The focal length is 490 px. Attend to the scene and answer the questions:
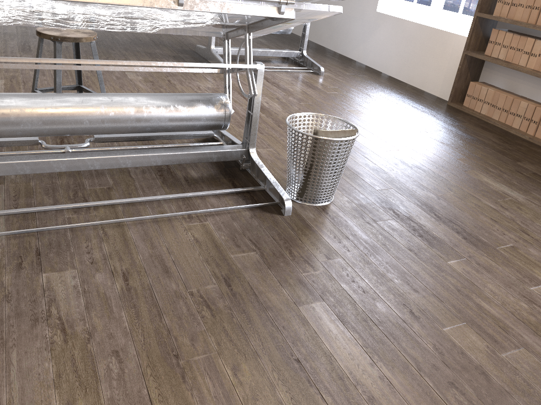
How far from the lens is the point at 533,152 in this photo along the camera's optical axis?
3.57m

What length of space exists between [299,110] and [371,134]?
60cm

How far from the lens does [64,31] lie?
2669 mm

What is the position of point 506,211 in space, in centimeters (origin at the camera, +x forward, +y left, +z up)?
(261, -126, -5)

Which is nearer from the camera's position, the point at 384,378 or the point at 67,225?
the point at 384,378

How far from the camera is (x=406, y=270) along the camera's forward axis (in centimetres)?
198

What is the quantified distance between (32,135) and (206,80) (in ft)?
6.93

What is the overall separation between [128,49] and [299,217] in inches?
130

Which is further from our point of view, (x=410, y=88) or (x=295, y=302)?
(x=410, y=88)

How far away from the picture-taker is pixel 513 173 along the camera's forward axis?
3131mm

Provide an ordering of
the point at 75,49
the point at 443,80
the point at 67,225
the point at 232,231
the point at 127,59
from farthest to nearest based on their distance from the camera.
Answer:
1. the point at 443,80
2. the point at 127,59
3. the point at 75,49
4. the point at 232,231
5. the point at 67,225

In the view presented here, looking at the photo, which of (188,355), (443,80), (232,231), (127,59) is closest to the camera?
(188,355)

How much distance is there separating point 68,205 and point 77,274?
17.5 inches

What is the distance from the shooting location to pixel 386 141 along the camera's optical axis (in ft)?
11.0

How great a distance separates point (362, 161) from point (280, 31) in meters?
2.68

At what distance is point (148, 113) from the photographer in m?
2.33

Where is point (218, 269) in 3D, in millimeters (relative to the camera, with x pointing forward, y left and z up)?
(1814, 192, -247)

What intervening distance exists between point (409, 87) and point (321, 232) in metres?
3.29

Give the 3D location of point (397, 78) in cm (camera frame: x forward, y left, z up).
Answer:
(520, -136, 134)

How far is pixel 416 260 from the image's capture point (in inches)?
80.9

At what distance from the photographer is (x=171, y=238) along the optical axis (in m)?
1.95

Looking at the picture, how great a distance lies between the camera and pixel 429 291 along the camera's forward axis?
188 centimetres

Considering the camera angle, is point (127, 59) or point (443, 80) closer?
point (127, 59)
